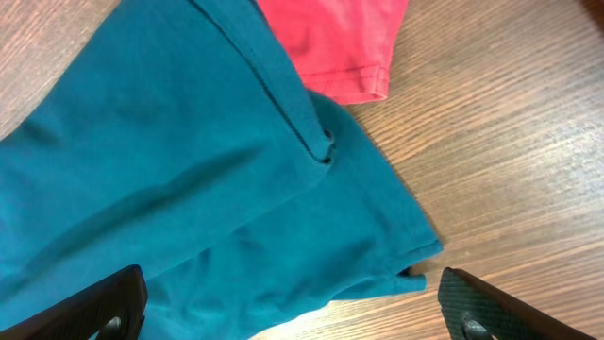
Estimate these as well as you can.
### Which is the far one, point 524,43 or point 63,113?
Point 63,113.

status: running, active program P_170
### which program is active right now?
the active program is P_170.

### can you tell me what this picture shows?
a folded teal-blue cloth and part of a red one lie on a wood-grain surface, with dark gripper fingers at the bottom corners.

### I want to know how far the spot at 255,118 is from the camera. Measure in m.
0.188 meters.

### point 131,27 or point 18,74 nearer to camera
Point 131,27.

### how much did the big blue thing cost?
can't tell from a photo.

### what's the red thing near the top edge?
it's a piece of cloth with a stitched hem.

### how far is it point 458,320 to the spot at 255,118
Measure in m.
0.145 meters.

